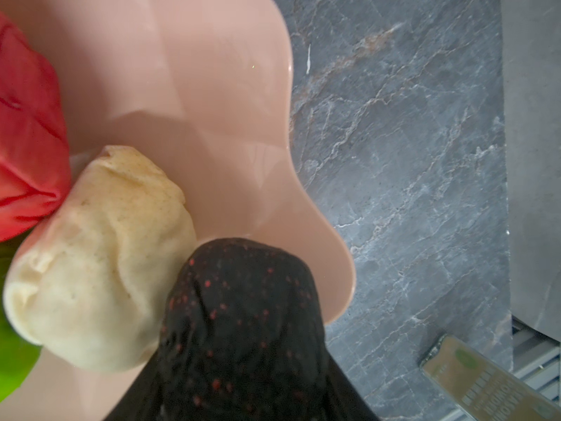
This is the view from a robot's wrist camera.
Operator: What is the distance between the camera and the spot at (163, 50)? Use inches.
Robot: 3.2 inches.
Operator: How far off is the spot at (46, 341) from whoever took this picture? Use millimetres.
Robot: 66 millimetres.
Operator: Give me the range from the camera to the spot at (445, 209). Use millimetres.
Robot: 216 millimetres.
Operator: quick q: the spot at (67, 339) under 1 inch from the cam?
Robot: Nope.
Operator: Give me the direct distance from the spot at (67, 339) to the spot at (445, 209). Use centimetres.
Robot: 25.3 centimetres.
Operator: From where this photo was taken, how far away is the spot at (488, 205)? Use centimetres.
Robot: 23.3 centimetres.
